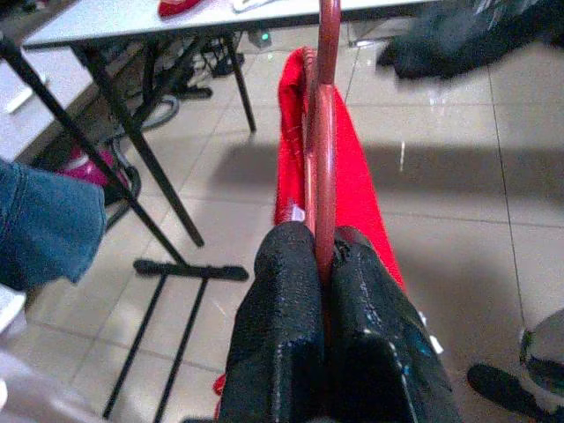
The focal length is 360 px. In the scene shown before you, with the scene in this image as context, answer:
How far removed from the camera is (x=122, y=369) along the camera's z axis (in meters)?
0.97

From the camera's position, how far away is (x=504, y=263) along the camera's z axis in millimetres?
945

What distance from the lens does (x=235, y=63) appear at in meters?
1.34

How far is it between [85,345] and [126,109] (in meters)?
0.71

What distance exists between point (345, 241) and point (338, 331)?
0.02 meters

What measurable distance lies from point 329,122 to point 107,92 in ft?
2.59

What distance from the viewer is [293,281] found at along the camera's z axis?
6.5cm

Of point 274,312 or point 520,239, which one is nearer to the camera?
point 274,312

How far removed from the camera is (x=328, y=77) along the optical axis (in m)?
0.07

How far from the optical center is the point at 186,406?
0.88 m

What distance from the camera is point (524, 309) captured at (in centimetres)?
87.0

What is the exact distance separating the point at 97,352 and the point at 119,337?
2.81 inches

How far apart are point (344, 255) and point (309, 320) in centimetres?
1.8

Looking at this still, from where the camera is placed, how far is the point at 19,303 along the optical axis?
1.508 feet

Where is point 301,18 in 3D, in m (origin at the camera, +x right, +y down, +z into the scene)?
(0.023, -0.268, 0.494)

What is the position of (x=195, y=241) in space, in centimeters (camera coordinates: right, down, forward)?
(-29.1, 9.7, 115.9)

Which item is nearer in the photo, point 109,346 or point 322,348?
point 322,348

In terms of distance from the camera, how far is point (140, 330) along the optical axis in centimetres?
102.8

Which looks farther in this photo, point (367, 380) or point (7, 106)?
point (7, 106)

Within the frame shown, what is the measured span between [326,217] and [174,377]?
1.00 metres

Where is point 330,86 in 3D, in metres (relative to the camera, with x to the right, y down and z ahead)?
(0.010, -0.026, 0.075)
